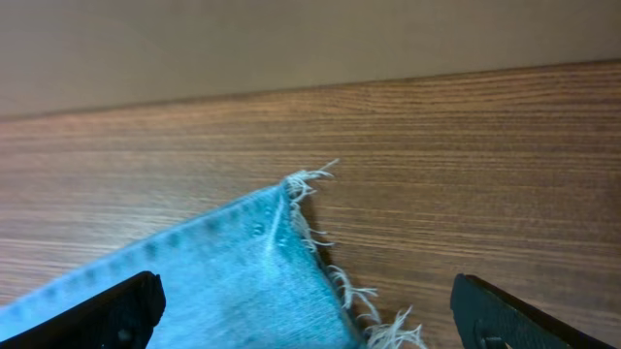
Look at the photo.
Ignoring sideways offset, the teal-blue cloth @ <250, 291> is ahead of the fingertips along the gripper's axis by 6 centimetres.
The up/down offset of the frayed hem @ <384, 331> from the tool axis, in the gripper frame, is 6 centimetres down.
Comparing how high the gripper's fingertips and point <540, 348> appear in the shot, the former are higher.
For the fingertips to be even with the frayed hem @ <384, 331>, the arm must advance 4 centimetres.
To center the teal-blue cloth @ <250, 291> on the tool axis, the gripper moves 3 centimetres left and 6 centimetres down.
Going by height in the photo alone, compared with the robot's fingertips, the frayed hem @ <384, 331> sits lower.
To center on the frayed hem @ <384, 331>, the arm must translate right.
